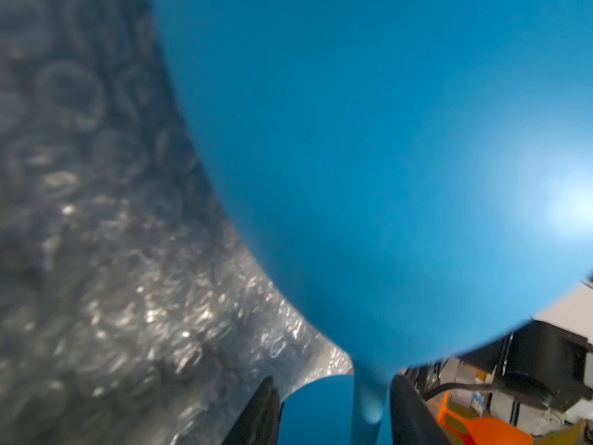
Compared with the fingertips, the bubble wrap sheet at (106, 325) sits off to the side by 4.6 cm to the left.
The gripper-frame vertical offset from the gripper line to the bubble wrap sheet at (106, 325) comes out to 4.2 cm up.
In camera coordinates, the bubble wrap sheet at (106, 325) has a depth of 6.0 cm.
